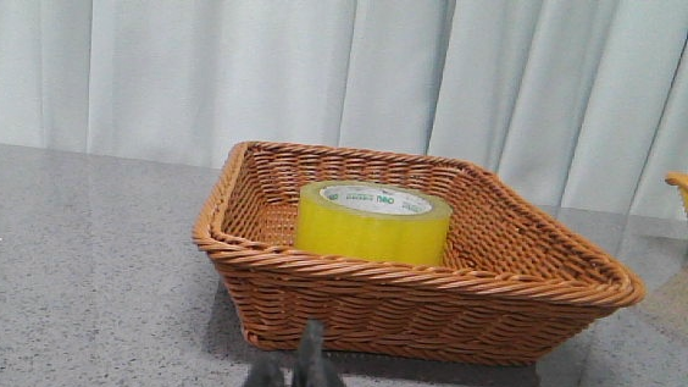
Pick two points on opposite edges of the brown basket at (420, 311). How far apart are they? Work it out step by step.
True size ~ 23.9 cm
Edges: (195, 241), (629, 269)
Size in pixels = sqrt((629 - 195)**2 + (269 - 241)**2) = 435 px
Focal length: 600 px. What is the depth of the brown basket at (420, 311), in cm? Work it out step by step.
Distance = focal length * true size / size in pixels = 600 * 23.9 / 435 = 33.0 cm
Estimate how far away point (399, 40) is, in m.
0.725
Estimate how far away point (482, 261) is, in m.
0.471
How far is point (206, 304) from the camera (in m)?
0.389
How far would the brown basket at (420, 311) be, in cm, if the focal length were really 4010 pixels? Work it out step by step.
Distance = focal length * true size / size in pixels = 4010 * 23.9 / 435 = 220.3 cm
